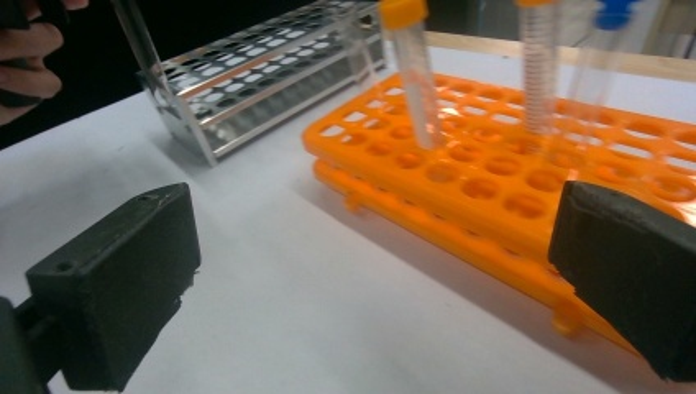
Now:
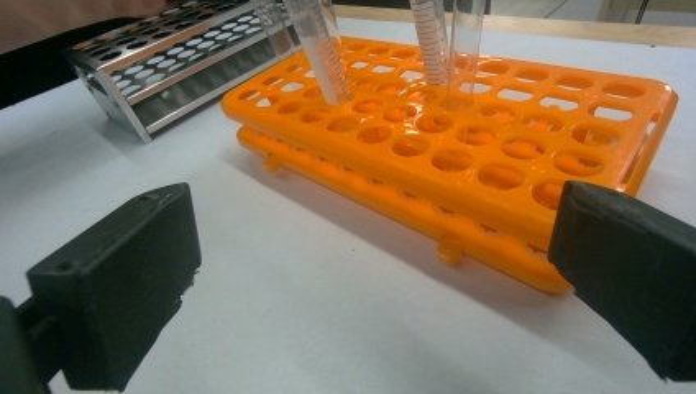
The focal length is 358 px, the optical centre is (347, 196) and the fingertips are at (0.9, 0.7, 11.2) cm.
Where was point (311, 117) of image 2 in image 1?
[392, 156]
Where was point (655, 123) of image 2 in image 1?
out of view
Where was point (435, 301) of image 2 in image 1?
[548, 373]
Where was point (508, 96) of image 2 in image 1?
[622, 152]
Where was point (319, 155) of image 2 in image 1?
[404, 198]
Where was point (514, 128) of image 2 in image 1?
[637, 190]
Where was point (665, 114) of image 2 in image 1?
out of view
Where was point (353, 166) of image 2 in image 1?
[443, 213]
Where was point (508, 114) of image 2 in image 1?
[626, 173]
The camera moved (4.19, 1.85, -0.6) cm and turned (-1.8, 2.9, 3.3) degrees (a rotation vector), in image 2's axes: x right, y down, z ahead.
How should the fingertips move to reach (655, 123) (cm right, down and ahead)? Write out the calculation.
Match in image 1: out of view, so can't triangulate
Depth ≈ 16.1 cm
Right of the camera = (x - centre x) · depth / focal length = (655 - 347) · 16.1 / 358 = 13.9 cm
Down from the camera = (y - centre y) · depth / focal length = (123 - 196) · 16.1 / 358 = -3.3 cm
Offset = (right, down, depth) - fingertips = (13.9, -3.3, 16.1) - (0.9, 0.7, 11.2) = (13.0, -4.0, 4.9) cm
Between the fingers? no
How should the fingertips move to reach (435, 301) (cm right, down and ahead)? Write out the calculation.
Match in image 1: (548, 373)
Lens distortion: small
Corrected for the turn = (548, 373) rotated by (1.8, -2.9, -3.3) degrees = (531, 344)
Disparity in x = 531 - 435 = 96 px
Pixels from centre = 531 - 347 = 184 px
Depth = (focal length · move right - pixels from centre · move ahead) / disparity = (358 · 4.19 - 184 · (-0.6)) / 96 = (1500.02 - (-110.4)) / 96 = 1610.42 / 96 = 16.8 cm
Right of the camera = (x - centre x) · depth / focal length = (435 - 347) · 16.8 / 358 = 4.1 cm
Down from the camera = (y - centre y) · depth / focal length = (301 - 196) · 16.8 / 358 = 4.9 cm
Offset = (right, down, depth) - fingertips = (4.1, 4.9, 16.8) - (0.9, 0.7, 11.2) = (3.2, 4.2, 5.6) cm
Between the fingers? no
